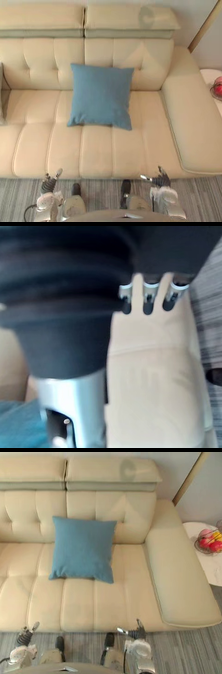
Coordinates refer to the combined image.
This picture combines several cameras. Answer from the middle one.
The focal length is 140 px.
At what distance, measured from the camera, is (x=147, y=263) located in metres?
0.06

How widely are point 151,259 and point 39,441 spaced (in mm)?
374

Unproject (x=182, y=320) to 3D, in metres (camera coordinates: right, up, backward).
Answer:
(0.156, 0.037, -0.293)

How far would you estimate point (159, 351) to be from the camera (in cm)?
25.2

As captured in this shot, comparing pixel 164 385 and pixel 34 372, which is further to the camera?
pixel 164 385

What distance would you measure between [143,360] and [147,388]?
48 mm

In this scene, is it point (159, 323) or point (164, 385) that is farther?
point (159, 323)

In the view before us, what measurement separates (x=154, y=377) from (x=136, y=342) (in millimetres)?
74

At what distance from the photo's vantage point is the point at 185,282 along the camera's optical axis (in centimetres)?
11.5

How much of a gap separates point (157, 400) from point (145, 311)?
6.00 inches

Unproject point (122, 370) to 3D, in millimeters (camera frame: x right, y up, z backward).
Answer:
(22, -66, -269)

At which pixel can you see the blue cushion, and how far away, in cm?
(2, 425), 30.1 cm

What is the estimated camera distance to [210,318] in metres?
0.53

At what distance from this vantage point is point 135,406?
0.24 meters

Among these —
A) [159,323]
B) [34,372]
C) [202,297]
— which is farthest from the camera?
[202,297]

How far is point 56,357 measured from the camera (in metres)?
0.05

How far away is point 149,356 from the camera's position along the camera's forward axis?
9.93 inches

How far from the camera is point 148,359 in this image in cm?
25.1
